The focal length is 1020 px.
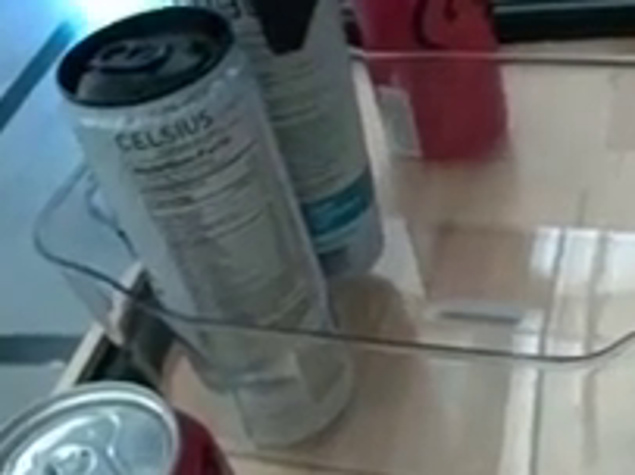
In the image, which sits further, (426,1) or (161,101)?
(426,1)

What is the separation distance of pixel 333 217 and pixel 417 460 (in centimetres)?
10.1

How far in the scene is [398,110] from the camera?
1.667 ft

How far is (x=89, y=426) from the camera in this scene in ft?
0.868

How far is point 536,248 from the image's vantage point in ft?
1.497

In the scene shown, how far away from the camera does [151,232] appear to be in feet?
1.104

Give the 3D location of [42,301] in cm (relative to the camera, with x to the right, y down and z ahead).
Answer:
(-50.5, 12.7, 199.3)

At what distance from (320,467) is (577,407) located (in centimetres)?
11.4

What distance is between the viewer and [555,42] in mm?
591

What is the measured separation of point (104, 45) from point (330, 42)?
0.078m

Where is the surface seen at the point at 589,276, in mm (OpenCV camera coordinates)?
(119, 17, 433)

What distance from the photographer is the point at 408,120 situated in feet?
1.670

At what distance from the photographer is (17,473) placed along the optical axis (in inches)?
10.16

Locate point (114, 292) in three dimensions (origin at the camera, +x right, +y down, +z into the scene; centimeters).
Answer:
(-6.6, 1.9, 35.4)

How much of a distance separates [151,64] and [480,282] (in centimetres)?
18.8

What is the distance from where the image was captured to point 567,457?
0.347 m

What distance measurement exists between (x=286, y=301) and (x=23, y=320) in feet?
5.548

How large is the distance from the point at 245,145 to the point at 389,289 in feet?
0.499

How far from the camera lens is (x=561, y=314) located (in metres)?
0.420
